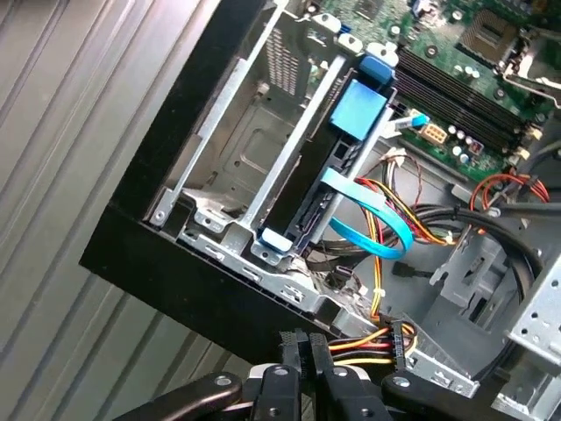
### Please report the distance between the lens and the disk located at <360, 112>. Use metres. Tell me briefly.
Seen from the camera, the disk located at <360, 112> lies at a depth of 0.185 m.

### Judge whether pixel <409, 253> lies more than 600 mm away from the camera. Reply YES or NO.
NO

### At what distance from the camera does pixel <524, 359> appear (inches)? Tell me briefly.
Pixel <524, 359> sits 8.1 in from the camera.

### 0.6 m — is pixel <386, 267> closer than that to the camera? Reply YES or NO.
YES

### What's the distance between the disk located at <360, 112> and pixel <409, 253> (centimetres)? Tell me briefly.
Between the disk located at <360, 112> and pixel <409, 253>, the distance is 20.5 cm.

